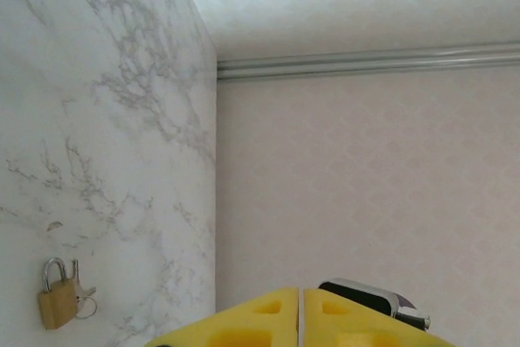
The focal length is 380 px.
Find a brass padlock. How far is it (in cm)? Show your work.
Position in the image: (59, 297)
Opposite edges: (51, 259), (62, 325)
Size in pixels = sqrt((62 - 51)^2 + (325 - 259)^2) = 67 px
True size: about 4.3 cm
Distance from the camera = focal length * true size / size in pixels = 380 * 4.3 / 67 = 24.4 cm
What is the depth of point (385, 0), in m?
0.612
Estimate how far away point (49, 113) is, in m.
0.248
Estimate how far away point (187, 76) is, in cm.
55.1
